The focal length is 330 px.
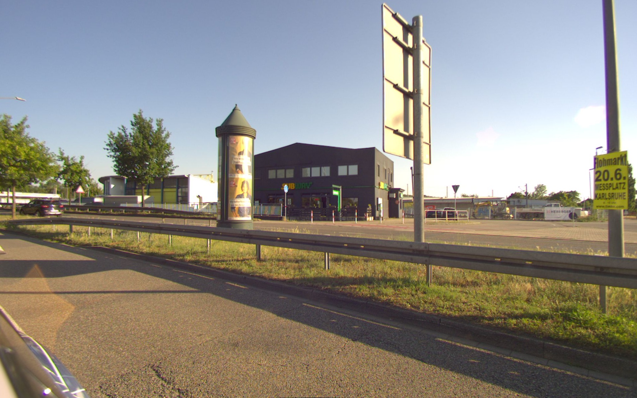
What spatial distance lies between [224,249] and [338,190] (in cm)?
2676

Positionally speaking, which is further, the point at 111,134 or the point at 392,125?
the point at 111,134

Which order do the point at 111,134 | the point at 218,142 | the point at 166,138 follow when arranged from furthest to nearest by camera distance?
the point at 166,138 > the point at 111,134 > the point at 218,142

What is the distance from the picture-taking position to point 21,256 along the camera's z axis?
9.91m

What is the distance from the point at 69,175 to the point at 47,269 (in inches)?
1441

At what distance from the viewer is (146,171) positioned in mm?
32149

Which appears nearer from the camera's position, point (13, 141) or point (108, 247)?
point (108, 247)

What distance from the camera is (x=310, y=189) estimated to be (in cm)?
3691

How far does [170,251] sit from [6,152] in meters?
21.3

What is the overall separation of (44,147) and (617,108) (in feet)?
107

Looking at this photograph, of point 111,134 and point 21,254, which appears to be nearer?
point 21,254

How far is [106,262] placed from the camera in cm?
866

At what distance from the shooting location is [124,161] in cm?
3156

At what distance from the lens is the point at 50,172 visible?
25.3 meters

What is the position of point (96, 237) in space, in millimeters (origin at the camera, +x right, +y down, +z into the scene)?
(-9039, 1625, 13806)

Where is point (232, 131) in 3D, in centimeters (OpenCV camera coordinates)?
(-329, -261, 1344)

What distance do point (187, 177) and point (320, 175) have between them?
3002cm

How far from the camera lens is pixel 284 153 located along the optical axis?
3847 cm

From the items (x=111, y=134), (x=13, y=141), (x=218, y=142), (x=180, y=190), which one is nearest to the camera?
(x=218, y=142)

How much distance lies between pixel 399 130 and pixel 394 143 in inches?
10.9

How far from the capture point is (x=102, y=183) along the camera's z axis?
5801 cm

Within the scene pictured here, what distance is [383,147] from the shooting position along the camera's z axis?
6662 millimetres

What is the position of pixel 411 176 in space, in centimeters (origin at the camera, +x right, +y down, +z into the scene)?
(221, -47, 747)
